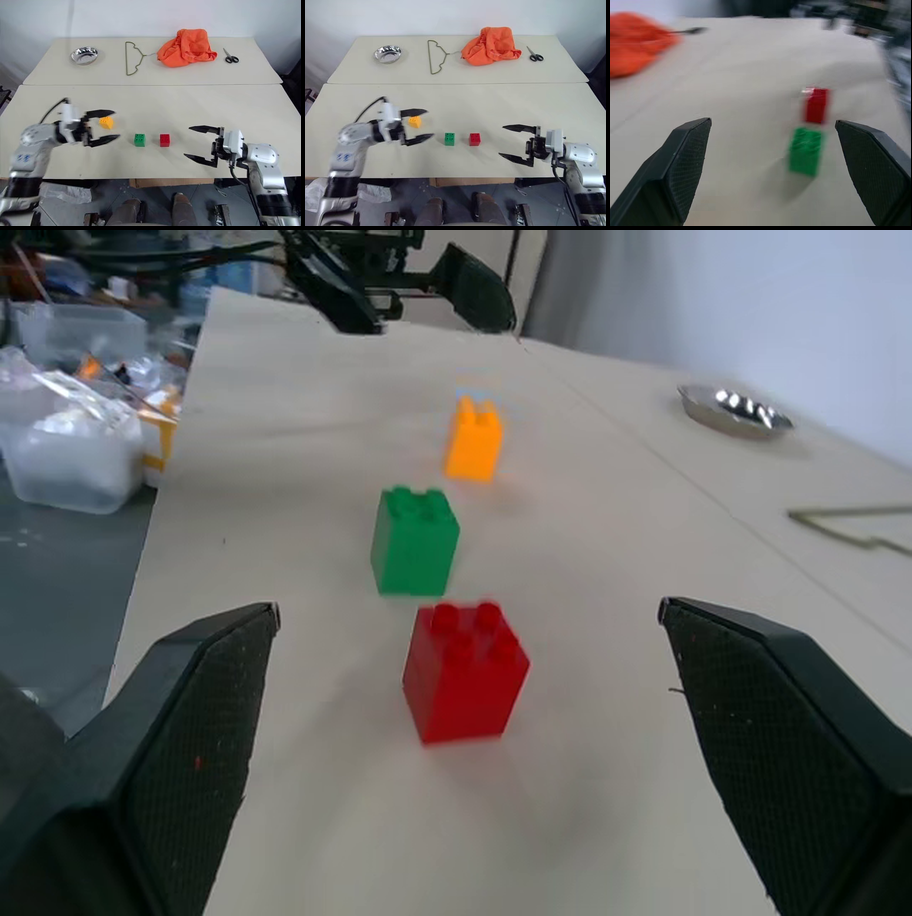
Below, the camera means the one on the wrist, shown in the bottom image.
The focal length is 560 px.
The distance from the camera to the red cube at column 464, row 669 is 17.8 cm.
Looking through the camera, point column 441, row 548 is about 25.2 cm away.
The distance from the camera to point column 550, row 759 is 20.0 cm.
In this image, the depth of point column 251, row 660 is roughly 8.8 cm.
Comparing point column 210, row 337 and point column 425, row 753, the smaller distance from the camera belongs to point column 425, row 753.
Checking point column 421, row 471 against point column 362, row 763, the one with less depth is point column 362, row 763.
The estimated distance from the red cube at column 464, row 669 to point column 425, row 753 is 3.7 cm.
